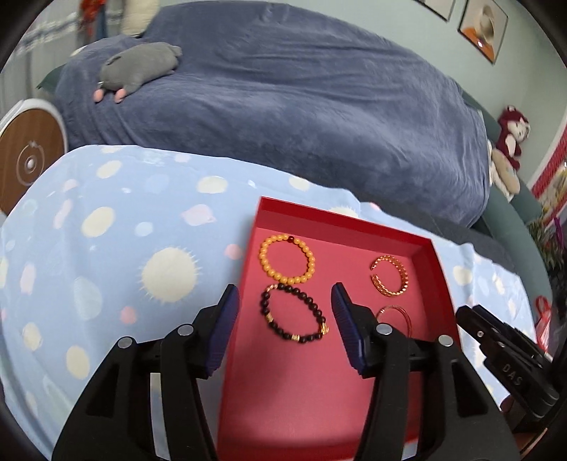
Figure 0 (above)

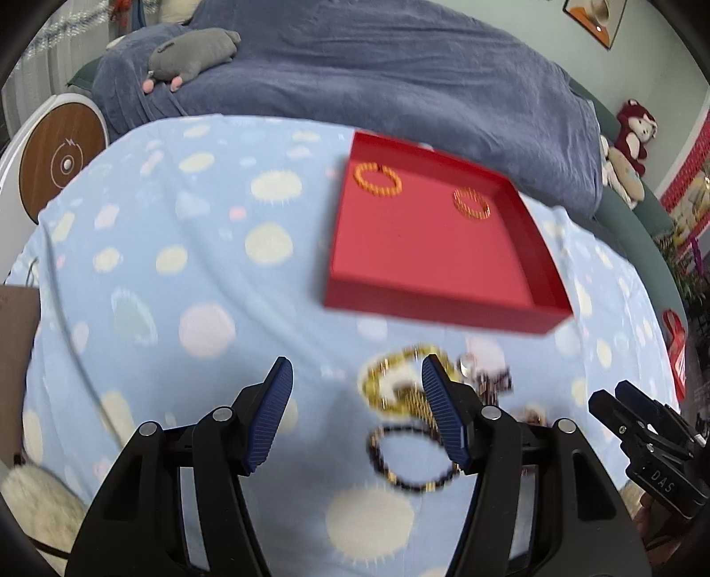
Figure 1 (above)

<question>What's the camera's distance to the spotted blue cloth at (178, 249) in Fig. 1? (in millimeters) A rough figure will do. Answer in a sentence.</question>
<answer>It's 219 millimeters away.</answer>
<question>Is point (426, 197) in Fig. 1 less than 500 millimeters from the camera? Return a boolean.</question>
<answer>true</answer>
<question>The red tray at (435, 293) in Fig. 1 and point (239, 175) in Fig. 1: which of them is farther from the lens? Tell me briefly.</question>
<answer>Farther: point (239, 175) in Fig. 1</answer>
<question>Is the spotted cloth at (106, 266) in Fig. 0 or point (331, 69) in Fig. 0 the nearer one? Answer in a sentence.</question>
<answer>That's the spotted cloth at (106, 266) in Fig. 0.</answer>
